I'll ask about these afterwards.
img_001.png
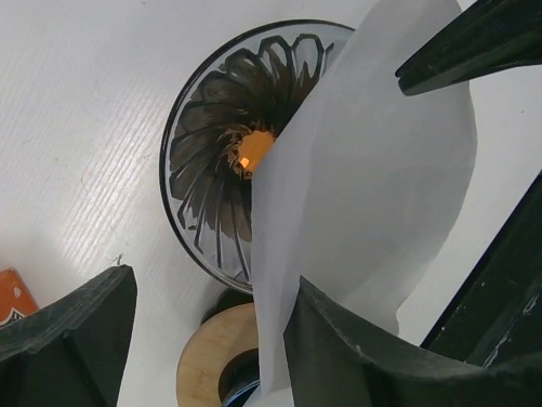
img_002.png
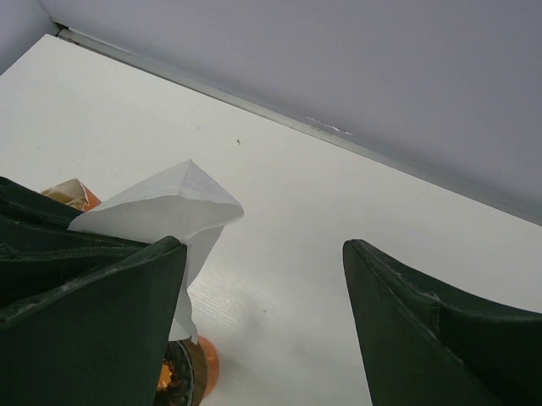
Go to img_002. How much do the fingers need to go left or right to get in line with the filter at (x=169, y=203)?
The sideways correction needed to align the end effector with the filter at (x=169, y=203) is 0.036 m left.
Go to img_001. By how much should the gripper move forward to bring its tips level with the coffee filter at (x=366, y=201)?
The forward distance from the fingertips along the gripper's pointing direction to the coffee filter at (x=366, y=201) is 0.013 m.
